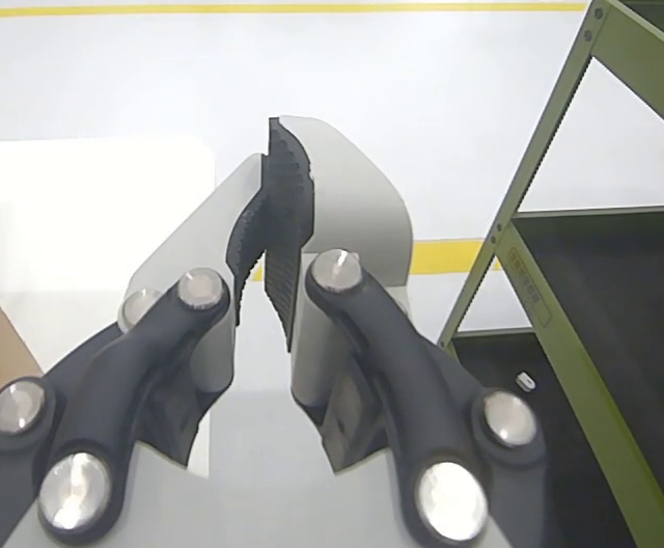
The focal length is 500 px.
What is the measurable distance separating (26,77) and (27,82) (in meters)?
0.044

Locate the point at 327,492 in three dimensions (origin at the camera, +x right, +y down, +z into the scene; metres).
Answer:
(-0.001, 0.027, 0.069)

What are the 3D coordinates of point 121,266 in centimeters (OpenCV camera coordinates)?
(-19.1, -0.3, 43.3)

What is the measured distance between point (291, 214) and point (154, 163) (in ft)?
1.489

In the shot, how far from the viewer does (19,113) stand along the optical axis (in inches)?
57.77

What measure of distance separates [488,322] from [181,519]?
119.4 cm

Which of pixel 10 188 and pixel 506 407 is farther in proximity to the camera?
pixel 10 188

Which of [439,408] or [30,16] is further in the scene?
[30,16]

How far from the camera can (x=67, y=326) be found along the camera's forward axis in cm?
39.5

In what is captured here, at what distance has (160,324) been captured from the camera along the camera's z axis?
0.081 metres

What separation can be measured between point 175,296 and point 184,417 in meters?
0.020

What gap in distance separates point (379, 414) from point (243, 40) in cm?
205.5

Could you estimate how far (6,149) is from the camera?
502 mm

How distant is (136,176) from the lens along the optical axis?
499mm

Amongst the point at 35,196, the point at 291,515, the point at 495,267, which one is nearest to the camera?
the point at 291,515

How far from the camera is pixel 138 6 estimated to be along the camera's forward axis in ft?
6.508

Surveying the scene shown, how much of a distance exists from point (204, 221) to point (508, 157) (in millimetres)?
1627

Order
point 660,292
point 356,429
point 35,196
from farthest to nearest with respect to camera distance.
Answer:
1. point 660,292
2. point 35,196
3. point 356,429

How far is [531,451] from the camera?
0.076m

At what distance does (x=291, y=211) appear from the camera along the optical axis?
0.115m

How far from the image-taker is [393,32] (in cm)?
202.3

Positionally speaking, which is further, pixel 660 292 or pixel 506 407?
pixel 660 292

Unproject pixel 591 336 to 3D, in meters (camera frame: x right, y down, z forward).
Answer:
(0.309, 0.075, 0.661)
